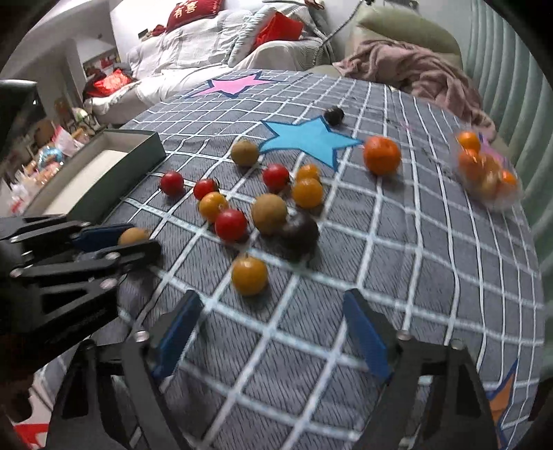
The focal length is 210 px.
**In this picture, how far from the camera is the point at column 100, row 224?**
0.167 m

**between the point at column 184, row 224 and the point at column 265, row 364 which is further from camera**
the point at column 184, row 224

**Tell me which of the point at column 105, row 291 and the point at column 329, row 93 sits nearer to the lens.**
the point at column 105, row 291

